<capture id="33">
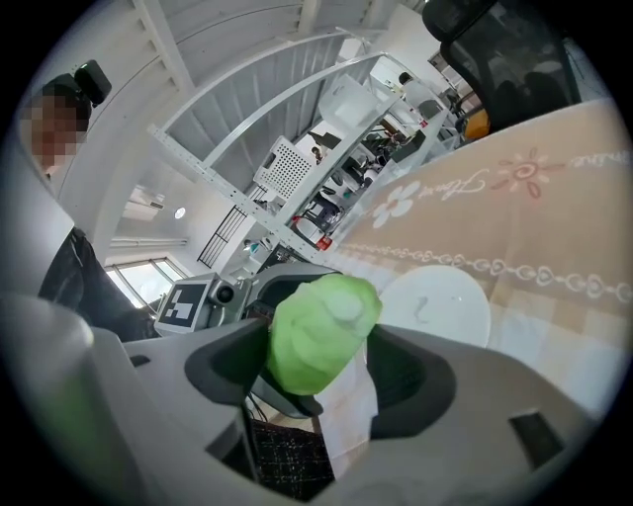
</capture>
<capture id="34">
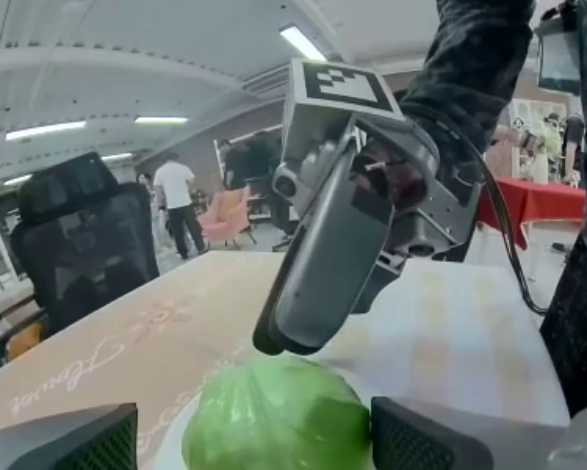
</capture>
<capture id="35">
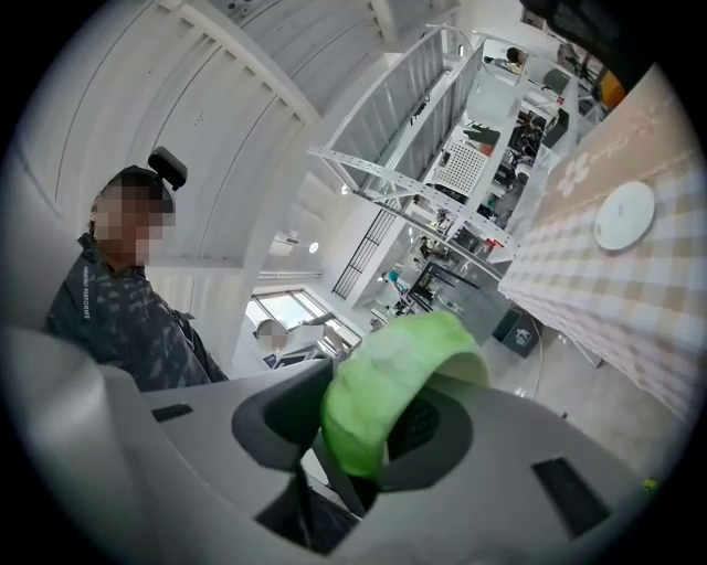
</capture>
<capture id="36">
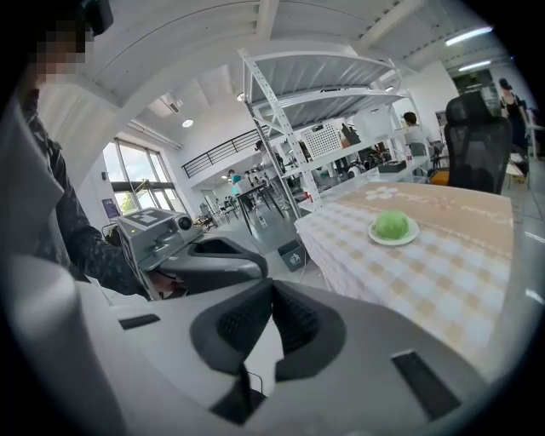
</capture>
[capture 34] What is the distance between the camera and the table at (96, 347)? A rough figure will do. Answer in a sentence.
Along the camera's viewing axis, the table at (96, 347) is 216 millimetres out.
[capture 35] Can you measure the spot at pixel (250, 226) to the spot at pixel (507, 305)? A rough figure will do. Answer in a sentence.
The straight-line distance between the spot at pixel (250, 226) and the spot at pixel (507, 305) is 2763 millimetres.
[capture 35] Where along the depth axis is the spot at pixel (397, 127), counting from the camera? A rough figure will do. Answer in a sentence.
The scene depth at the spot at pixel (397, 127) is 1214 millimetres.
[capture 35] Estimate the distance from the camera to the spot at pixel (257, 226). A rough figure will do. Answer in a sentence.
Measured from the camera, the spot at pixel (257, 226) is 1730 millimetres away.
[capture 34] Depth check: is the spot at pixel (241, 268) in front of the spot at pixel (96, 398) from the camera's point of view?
no
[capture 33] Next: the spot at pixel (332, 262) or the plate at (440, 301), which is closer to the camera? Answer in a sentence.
Looking at the spot at pixel (332, 262) and the plate at (440, 301), what sits nearer the lens is the plate at (440, 301).
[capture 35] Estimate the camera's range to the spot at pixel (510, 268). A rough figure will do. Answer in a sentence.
The camera sees the spot at pixel (510, 268) at a depth of 504 millimetres.
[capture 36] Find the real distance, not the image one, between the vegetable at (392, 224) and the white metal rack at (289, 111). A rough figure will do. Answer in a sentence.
The vegetable at (392, 224) and the white metal rack at (289, 111) sit about 921 millimetres from each other.
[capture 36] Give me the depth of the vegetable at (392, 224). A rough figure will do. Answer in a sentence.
The camera sees the vegetable at (392, 224) at a depth of 278 millimetres.
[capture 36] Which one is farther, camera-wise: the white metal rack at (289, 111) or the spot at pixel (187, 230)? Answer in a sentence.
As for the white metal rack at (289, 111) and the spot at pixel (187, 230), the farther away is the white metal rack at (289, 111).
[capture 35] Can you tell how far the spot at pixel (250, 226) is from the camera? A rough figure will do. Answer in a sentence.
The spot at pixel (250, 226) sits 1783 millimetres from the camera.
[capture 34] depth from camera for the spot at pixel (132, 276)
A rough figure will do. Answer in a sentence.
The spot at pixel (132, 276) is at a depth of 691 millimetres.
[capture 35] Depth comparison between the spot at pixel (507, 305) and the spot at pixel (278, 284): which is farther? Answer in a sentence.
Of the spot at pixel (507, 305) and the spot at pixel (278, 284), the one farther from the camera is the spot at pixel (278, 284).
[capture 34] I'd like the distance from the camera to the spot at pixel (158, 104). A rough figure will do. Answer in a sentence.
The z-distance from the camera to the spot at pixel (158, 104) is 3689 millimetres.
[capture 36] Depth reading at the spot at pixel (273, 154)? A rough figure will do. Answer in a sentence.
Relative to the camera, the spot at pixel (273, 154) sits at a depth of 1232 millimetres.
